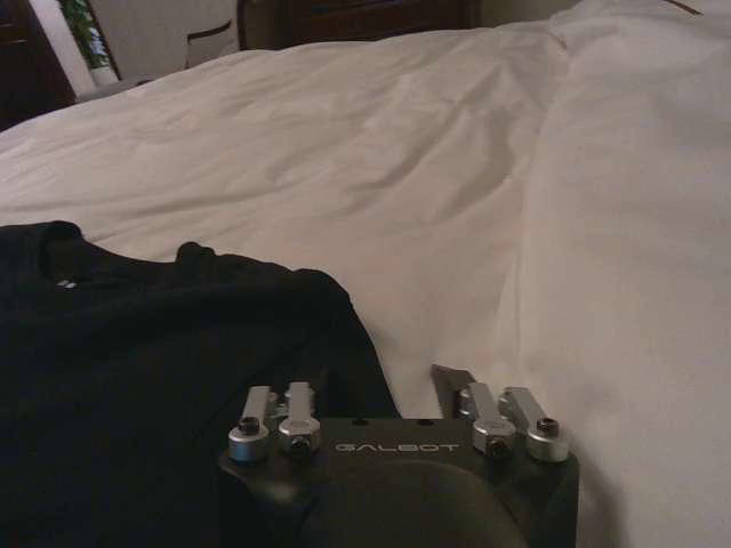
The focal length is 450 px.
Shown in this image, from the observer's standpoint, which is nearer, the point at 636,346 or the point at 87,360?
the point at 636,346

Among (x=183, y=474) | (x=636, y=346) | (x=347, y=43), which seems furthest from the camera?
(x=347, y=43)

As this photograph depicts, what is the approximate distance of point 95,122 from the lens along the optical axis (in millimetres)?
903

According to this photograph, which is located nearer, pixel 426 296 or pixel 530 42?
pixel 426 296

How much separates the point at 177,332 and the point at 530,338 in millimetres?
194

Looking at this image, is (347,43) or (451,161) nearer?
(451,161)

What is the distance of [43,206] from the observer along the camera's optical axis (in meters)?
0.51

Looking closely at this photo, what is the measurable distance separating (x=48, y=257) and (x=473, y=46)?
31.61 inches

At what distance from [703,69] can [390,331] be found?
9.20 inches

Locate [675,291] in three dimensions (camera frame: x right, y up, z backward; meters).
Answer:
(0.104, -0.005, -0.147)

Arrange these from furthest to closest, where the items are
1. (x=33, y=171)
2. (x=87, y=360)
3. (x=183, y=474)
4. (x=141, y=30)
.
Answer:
1. (x=141, y=30)
2. (x=33, y=171)
3. (x=87, y=360)
4. (x=183, y=474)

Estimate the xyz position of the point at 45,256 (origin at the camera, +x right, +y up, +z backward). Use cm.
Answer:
(-27.2, 1.8, -38.3)

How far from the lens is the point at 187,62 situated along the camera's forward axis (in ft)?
11.91

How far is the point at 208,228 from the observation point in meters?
0.43

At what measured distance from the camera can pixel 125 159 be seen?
605 mm

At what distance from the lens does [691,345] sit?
13.0 cm

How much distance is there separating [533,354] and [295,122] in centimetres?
55.4

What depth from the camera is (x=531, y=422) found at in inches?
5.14

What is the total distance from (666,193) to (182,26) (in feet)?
14.10

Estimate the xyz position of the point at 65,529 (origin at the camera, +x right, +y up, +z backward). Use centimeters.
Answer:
(-11.9, -10.2, -18.0)

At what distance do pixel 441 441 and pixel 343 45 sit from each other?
55.47 inches

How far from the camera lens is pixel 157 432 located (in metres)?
0.21

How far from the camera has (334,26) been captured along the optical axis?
278.9 centimetres
